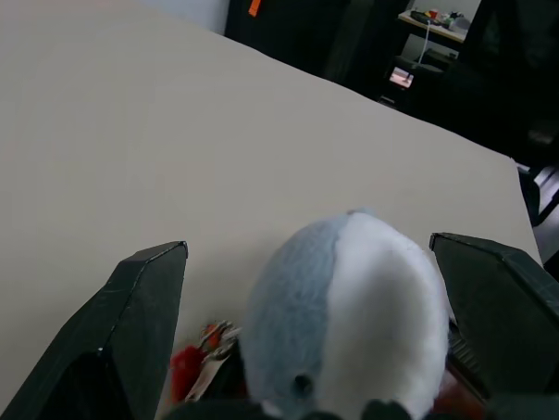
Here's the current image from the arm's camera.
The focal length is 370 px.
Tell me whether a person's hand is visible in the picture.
No, no hand is visible.

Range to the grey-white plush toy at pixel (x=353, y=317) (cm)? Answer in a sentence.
It's roughly 9.3 cm from the lens.

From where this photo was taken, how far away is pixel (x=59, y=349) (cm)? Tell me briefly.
Around 6.0 cm.

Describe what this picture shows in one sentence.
A fuzzy, rounded object in pale blue-grey and white sits between two dark gripper fingers over a pale surface, with red and metallic items partly visible beside it.

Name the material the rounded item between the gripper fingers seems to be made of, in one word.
Plush

